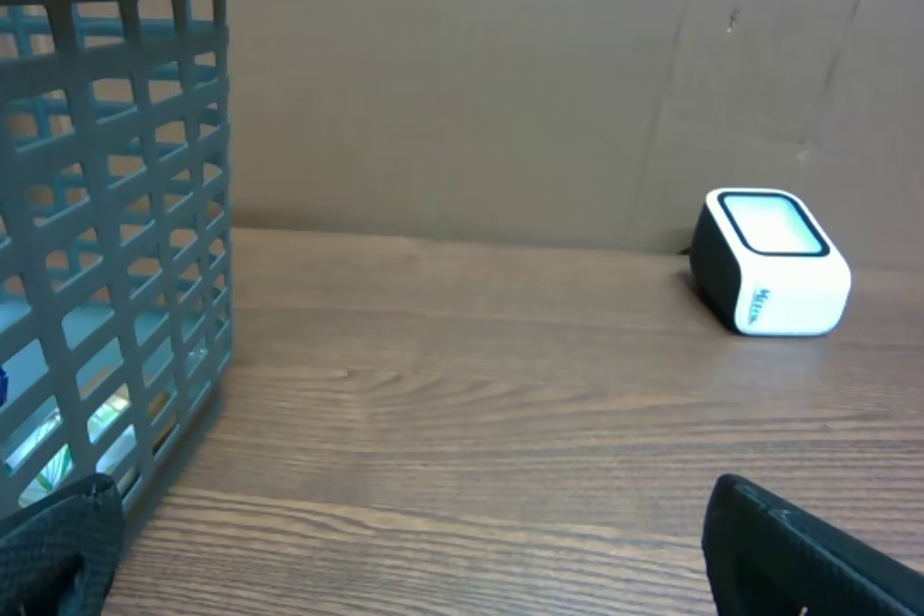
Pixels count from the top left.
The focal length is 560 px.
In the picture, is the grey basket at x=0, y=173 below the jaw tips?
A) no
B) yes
A
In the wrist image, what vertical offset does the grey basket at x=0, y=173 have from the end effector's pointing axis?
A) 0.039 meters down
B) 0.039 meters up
B
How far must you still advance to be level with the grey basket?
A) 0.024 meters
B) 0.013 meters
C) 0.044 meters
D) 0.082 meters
D
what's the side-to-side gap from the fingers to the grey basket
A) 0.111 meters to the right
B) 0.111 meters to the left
B
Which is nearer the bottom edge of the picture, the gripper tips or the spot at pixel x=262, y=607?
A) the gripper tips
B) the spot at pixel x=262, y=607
B
